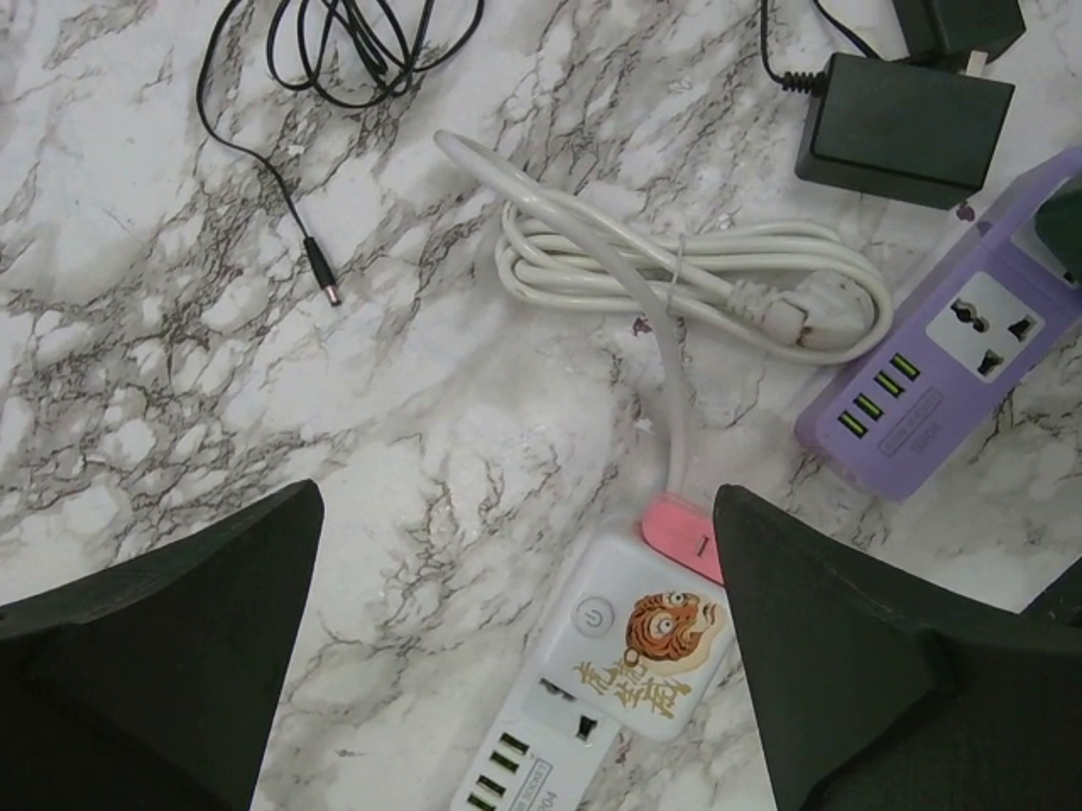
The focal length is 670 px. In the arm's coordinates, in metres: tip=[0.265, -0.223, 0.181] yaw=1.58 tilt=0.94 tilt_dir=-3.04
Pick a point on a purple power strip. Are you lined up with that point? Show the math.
Purple power strip: at (888, 421)
Where the gripper would land if lowered straight down: (577, 473)
Gap right in the image ≈ 0.130 m
Gap up in the image ≈ 0.022 m
Image right, in the arm's axes = (cos(yaw), sin(yaw)) = (cos(1.58), sin(1.58)) = (-0.009, 1.000)
Image up, in the arm's axes = (-sin(yaw), cos(yaw)) = (-1.000, -0.009)
Move = gap right * image right + gap up * image up = 0.130 * (-0.009, 1.000) + 0.022 * (-1.000, -0.009) = (-0.023, 0.130) m
Goal = tip + move = (0.265, -0.223) + (-0.023, 0.130) = (0.242, -0.093) m
Distance to move = sqrt((-0.023)^2 + 0.130^2) = 0.132 m
Lined up (within 0.02 m)? 0.132 >= 0.02, so no
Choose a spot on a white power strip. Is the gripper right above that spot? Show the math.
White power strip: at (636, 637)
Where the gripper would land if lowered straight down: (577, 473)
Gap right in the image ≈ 0.028 m
Gap up in the image ≈ -0.052 m
Image right, in the arm's axes = (cos(yaw), sin(yaw)) = (cos(1.58), sin(1.58)) = (-0.009, 1.000)
Image up, in the arm's axes = (-sin(yaw), cos(yaw)) = (-1.000, -0.009)
Move = gap right * image right + gap up * image up = 0.028 * (-0.009, 1.000) + (-0.052) * (-1.000, -0.009) = (0.052, 0.028) m
Goal = tip + move = (0.265, -0.223) + (0.052, 0.028) = (0.317, -0.195) m
Distance to move = sqrt(0.052^2 + 0.028^2) = 0.059 m
Lined up (within 0.02 m)? 0.059 >= 0.02, so no
